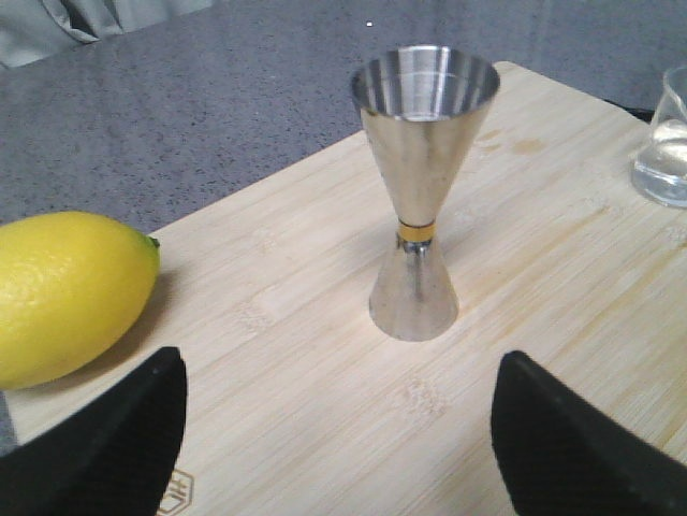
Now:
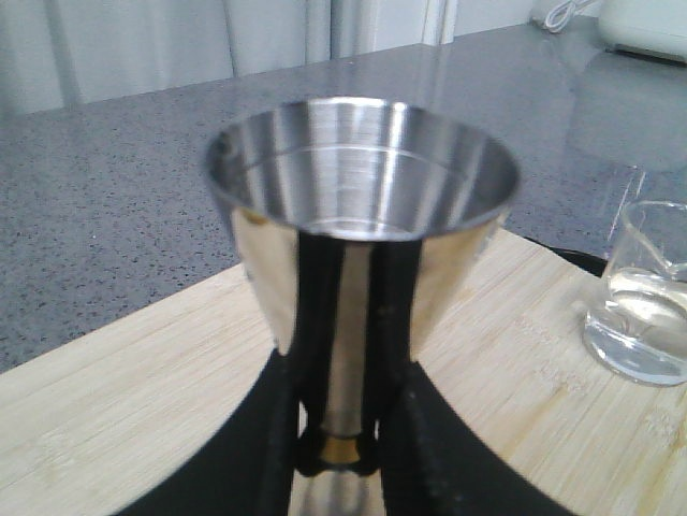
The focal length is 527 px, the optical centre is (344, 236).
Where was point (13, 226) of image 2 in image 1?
[200, 106]
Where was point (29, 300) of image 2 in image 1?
[223, 158]
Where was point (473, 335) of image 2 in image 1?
[542, 175]
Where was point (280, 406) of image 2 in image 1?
on the gripper
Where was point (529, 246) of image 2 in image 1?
[606, 107]
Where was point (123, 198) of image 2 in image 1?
[272, 82]
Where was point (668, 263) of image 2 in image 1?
out of view
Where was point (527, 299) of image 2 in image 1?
[593, 148]
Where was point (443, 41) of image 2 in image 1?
out of view
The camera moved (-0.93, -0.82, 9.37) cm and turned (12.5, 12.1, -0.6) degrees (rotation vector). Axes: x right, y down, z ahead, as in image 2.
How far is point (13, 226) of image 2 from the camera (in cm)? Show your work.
In image 1: (200, 106)
Lens distortion: small
Corrected for the turn = (200, 106) rotated by (-12.5, -12.1, 0.6) degrees = (78, 216)
Parallax in x = 78 - 13 = 65 px
Pixels from centre = 78 - 344 = -266 px
Depth = (focal length * move right - pixels from centre * move ahead) / parallax = (527 * (-0.93) - (-266) * 9.37) / 65 = (-490.11 - (-2492.42)) / 65 = 2002.31 / 65 = 30.8 cm
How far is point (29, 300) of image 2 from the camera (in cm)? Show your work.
In image 1: (223, 158)
Lens distortion: small
Corrected for the turn = (223, 158) rotated by (-12.5, -12.1, 0.6) degrees = (100, 271)
Parallax in x = 100 - 29 = 71 px
Pixels from centre = 100 - 344 = -244 px
Depth = (focal length * move right - pixels from centre * move ahead) / parallax = (527 * (-0.93) - (-244) * 9.37) / 71 = (-490.11 - (-2286.28)) / 71 = 1796.17 / 71 = 25.3 cm
